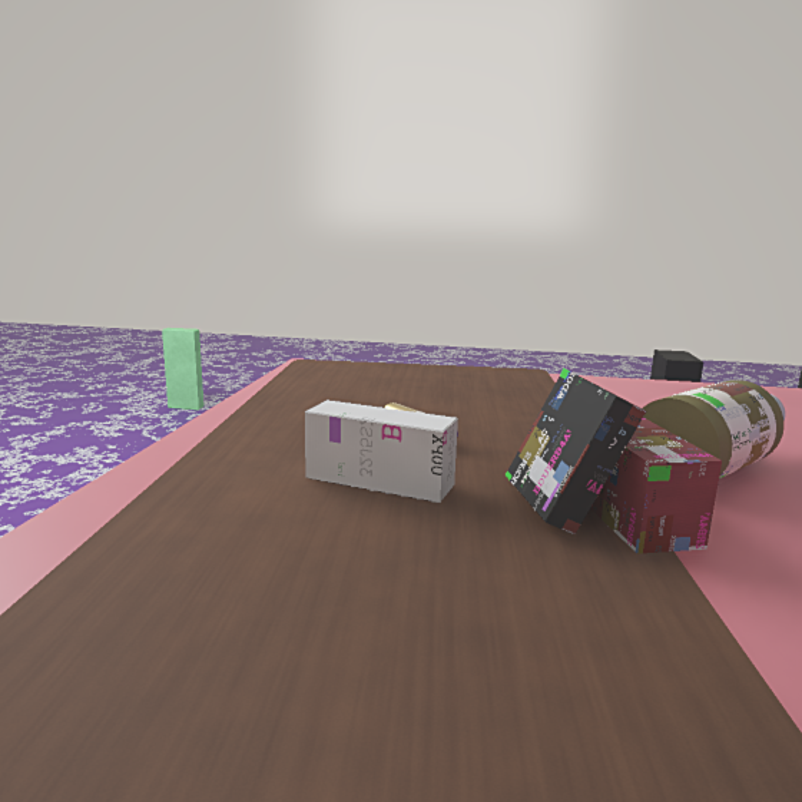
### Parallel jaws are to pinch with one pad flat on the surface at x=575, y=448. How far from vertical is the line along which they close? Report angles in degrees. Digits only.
65

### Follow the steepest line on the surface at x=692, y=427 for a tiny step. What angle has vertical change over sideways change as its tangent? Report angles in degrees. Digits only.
90

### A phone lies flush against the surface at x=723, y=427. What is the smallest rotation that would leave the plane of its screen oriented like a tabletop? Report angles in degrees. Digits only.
57

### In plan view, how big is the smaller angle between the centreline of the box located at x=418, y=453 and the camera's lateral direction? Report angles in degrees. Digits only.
21

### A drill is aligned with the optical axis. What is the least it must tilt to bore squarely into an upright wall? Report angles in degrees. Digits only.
16

